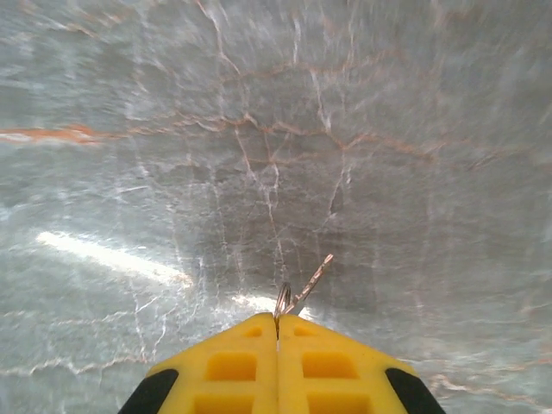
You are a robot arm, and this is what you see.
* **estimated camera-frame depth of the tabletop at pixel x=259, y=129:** 11 cm
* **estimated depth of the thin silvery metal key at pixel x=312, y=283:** 12 cm
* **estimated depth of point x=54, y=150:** 11 cm
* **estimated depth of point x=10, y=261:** 12 cm
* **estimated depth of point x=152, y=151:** 11 cm
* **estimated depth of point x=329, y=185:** 11 cm
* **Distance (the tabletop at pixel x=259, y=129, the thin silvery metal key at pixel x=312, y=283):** 6 cm
